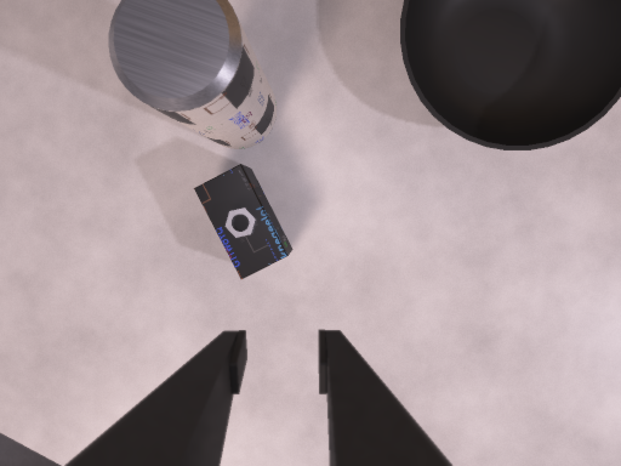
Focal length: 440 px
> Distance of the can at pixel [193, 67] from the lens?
16.9 cm.
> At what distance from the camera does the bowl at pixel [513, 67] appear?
29.1 cm.
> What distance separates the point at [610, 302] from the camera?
30.3 cm.
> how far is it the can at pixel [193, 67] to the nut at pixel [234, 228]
11.0 cm.
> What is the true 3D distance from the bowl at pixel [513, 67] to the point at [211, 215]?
21.9 cm.
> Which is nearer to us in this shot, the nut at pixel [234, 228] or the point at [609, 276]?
The nut at pixel [234, 228].
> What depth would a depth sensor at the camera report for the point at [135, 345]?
31.7 cm.
